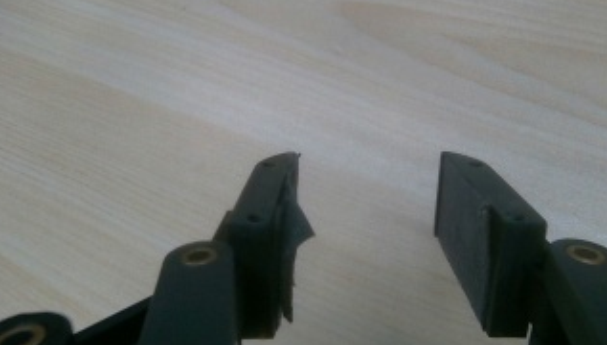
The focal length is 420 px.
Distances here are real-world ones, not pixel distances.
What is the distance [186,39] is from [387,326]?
14.0cm

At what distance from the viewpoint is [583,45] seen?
5.29 inches

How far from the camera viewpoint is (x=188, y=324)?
5.6 centimetres

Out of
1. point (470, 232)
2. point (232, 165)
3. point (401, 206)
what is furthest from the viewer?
point (232, 165)

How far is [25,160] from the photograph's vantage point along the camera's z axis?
18.6 centimetres

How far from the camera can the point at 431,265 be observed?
0.428 feet

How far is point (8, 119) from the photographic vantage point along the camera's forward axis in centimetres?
19.5

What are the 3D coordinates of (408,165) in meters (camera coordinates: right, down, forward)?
(0.036, -0.002, 0.141)

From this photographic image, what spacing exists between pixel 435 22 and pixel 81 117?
15.2cm

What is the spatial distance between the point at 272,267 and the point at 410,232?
73 millimetres

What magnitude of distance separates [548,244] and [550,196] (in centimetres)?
6.8

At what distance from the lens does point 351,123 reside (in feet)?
0.493

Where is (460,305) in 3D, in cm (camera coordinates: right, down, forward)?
(4.8, 4.0, 12.5)

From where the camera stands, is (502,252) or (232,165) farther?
(232,165)

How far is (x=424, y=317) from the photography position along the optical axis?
0.417 ft

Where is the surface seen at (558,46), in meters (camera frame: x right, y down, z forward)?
(0.088, -0.043, 0.137)

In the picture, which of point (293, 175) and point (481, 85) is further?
point (481, 85)

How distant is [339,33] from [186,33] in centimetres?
6.8

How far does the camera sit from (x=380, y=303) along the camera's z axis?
132 mm

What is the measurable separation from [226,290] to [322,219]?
84 millimetres

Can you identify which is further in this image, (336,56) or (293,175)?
(336,56)

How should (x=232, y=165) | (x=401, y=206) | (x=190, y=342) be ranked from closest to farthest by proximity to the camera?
(x=190, y=342), (x=401, y=206), (x=232, y=165)

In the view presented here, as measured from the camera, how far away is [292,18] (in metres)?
0.170
